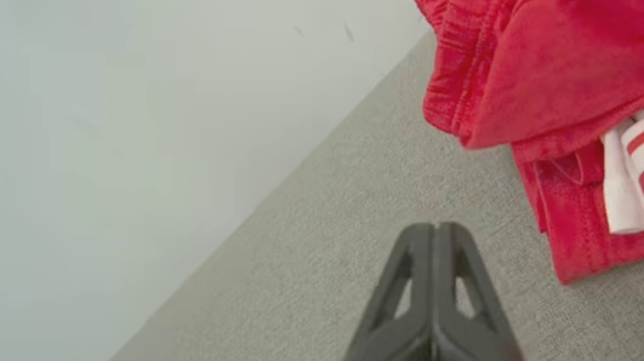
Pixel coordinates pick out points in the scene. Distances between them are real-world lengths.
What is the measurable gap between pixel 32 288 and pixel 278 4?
0.480 metres

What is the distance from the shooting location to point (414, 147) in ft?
1.065

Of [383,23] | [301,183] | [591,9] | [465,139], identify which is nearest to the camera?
[591,9]

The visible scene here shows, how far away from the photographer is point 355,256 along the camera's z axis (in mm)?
310

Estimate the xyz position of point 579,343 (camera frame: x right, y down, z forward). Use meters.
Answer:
(0.081, 0.053, 0.179)

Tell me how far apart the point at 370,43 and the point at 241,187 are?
227mm

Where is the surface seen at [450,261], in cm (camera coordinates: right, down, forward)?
(2.0, 1.3, 9.1)

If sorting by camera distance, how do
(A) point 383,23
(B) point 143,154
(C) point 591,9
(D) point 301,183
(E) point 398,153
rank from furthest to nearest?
(B) point 143,154, (A) point 383,23, (D) point 301,183, (E) point 398,153, (C) point 591,9

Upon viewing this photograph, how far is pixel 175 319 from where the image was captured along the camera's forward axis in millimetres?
490

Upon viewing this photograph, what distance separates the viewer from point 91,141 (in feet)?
2.240

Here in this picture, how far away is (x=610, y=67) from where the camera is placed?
15.6cm

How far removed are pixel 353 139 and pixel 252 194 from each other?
1.079 feet

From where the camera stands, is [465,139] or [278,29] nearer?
[465,139]

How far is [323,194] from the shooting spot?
392 mm

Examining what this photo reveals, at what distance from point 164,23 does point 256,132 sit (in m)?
0.141

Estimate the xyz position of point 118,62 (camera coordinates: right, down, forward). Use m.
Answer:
(-0.193, -0.115, 0.630)

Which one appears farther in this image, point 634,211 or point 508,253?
point 508,253

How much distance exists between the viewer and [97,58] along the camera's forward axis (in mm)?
628

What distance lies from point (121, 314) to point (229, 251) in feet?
1.355

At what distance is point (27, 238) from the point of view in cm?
76.2

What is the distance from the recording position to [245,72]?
632mm

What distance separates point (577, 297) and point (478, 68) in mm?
85

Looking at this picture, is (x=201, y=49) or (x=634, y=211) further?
(x=201, y=49)
